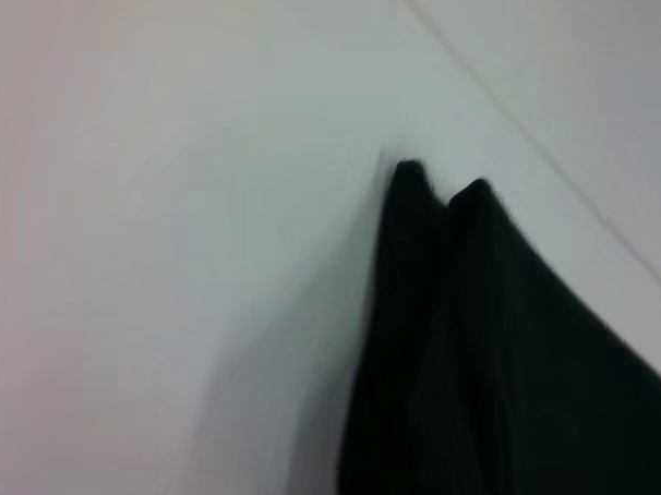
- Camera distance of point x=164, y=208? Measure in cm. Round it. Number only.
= 20
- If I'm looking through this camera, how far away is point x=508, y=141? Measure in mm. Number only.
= 371
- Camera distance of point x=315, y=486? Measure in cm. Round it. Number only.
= 20
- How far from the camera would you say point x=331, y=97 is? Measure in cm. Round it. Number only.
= 27
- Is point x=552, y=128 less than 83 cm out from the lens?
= Yes.
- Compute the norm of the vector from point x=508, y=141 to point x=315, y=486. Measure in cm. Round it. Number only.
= 24
